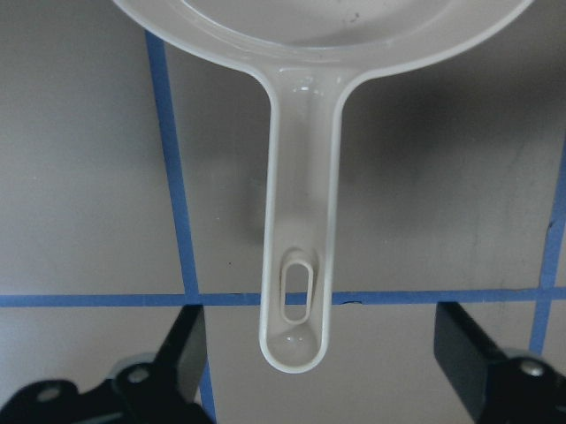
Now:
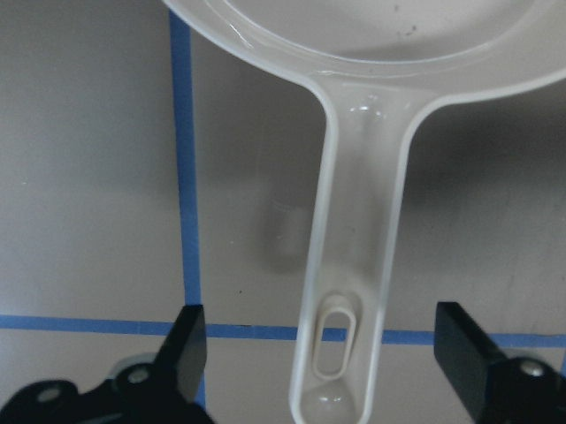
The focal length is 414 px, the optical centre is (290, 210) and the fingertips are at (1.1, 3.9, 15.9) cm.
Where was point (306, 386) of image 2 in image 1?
[274, 328]
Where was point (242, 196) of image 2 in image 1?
[223, 177]
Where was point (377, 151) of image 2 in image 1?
[317, 125]
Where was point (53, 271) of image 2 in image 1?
[66, 254]
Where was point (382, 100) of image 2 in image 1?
[317, 80]
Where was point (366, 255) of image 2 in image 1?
[317, 214]
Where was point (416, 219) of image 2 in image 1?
[380, 188]
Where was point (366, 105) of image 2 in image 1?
[306, 86]
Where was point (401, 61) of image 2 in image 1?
[347, 45]
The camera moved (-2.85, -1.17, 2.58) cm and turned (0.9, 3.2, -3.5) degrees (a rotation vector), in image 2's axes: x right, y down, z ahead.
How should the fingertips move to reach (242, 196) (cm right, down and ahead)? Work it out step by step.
Same point in image 1: (223, 177)
Lens distortion: small
Without the rotation = (223, 177) rotated by (-0.9, -3.2, 3.5) degrees = (201, 178)
Shift in x = 201 − 242 = -41 px
Pixels from centre = 201 − 290 = -89 px
Depth = (focal length × move right − pixels from centre × move ahead) ÷ shift = (414 × (-2.85) − (-89) × 2.58) ÷ (-41) = (-1179.9 − (-229.62)) ÷ (-41) = -950.28 ÷ (-41) = 23.2 cm
Right of the camera = (x − centre x) × depth ÷ focal length = (242 − 290) × 23.2 ÷ 414 = -2.7 cm
Down from the camera = (y − centre y) × depth ÷ focal length = (196 − 210) × 23.2 ÷ 414 = -0.8 cm
Offset = (right, down, depth) − fingertips = (-2.7, -0.8, 23.2) − (1.1, 3.9, 15.9) = (-3.8, -4.7, 7.3) cm
Between the fingers? no
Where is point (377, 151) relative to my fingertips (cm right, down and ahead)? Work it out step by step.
Same point in image 1: (317, 125)
Lens distortion: small
Without the rotation = (317, 125) rotated by (-0.9, -3.2, 3.5) degrees = (299, 133)
Shift in x = 299 − 377 = -78 px
Pixels from centre = 299 − 290 = 9 px
Depth = (focal length × move right − pixels from centre × move ahead) ÷ shift = (414 × (-2.85) − 9 × 2.58) ÷ (-78) = (-1179.9 − 23.22) ÷ (-78) = -1203.12 ÷ (-78) = 15.4 cm
Right of the camera = (x − centre x) × depth ÷ focal length = (377 − 290) × 15.4 ÷ 414 = 3.2 cm
Down from the camera = (y − centre y) × depth ÷ focal length = (151 − 210) × 15.4 ÷ 414 = -2.2 cm
Offset = (right, down, depth) − fingertips = (3.2, -2.2, 15.4) − (1.1, 3.9, 15.9) = (2.1, -6.1, -0.5) cm
Between the fingers? no
